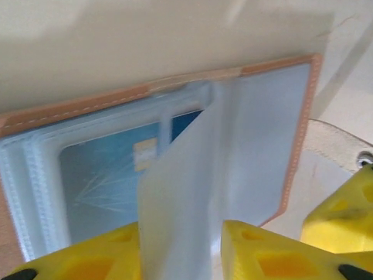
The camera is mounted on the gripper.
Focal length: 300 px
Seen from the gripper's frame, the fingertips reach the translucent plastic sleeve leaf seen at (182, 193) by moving 0 cm left, 1 cm up and 1 cm forward.
